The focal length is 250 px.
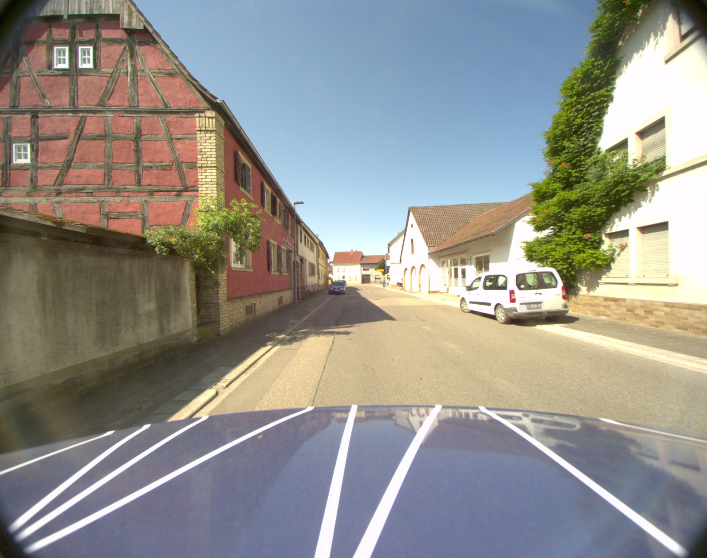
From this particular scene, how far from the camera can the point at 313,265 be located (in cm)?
2706

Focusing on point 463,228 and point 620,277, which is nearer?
point 620,277

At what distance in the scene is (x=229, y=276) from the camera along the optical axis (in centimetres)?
755

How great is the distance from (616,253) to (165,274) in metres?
12.2

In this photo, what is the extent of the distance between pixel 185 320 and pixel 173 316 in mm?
408

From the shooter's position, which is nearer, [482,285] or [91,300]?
[91,300]

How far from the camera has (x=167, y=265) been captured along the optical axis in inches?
198

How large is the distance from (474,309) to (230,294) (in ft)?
28.8

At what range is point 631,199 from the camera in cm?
698

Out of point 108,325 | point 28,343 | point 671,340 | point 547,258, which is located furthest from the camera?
point 547,258

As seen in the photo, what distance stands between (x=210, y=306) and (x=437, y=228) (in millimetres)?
23602

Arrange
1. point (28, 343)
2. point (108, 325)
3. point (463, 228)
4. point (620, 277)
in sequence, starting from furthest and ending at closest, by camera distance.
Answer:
point (463, 228) → point (620, 277) → point (108, 325) → point (28, 343)

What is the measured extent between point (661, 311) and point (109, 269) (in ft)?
38.8

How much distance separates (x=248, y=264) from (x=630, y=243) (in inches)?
473

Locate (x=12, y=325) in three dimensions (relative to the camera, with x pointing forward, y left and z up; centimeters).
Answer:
(272, 375, -47)

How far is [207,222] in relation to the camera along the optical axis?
237 inches

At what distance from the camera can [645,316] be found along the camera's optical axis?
21.9 ft

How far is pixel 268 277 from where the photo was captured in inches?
446

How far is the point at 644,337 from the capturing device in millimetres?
6179

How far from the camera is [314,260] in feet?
95.0

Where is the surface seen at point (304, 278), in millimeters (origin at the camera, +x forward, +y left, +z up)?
(22189, 4477, 252)

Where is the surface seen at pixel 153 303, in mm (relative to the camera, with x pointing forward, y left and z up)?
(4667, 3782, -414)

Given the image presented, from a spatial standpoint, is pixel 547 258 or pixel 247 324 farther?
pixel 547 258
